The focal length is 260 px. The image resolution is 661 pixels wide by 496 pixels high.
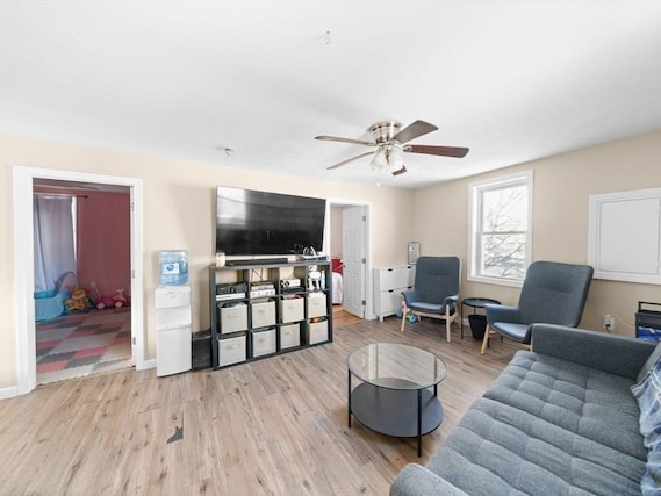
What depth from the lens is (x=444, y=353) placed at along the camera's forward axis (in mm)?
3002

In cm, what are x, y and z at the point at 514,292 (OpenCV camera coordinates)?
(250, 59, 334)

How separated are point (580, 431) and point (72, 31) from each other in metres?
3.05

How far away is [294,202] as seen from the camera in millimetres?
3479

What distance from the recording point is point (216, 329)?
2.90 metres

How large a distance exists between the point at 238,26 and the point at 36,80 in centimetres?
141

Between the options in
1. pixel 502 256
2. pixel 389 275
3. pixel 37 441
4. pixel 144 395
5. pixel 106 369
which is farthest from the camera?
pixel 389 275

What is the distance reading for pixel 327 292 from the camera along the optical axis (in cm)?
358

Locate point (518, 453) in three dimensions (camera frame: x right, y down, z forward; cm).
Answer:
(83, 90, 108)

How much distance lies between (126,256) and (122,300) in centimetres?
86

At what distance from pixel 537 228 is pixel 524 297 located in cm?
90

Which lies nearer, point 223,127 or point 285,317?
point 223,127

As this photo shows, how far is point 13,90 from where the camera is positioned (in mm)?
1740

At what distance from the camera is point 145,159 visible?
9.51ft

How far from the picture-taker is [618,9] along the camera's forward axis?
102 centimetres

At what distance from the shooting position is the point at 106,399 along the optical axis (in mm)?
2362

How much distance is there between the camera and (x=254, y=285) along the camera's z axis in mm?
3210

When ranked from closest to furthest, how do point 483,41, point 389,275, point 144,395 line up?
point 483,41
point 144,395
point 389,275

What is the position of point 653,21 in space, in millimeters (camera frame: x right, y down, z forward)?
(1454, -1017, 1068)

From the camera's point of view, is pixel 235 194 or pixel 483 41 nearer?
pixel 483 41

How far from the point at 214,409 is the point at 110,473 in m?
0.66

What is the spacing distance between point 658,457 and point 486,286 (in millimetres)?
2977
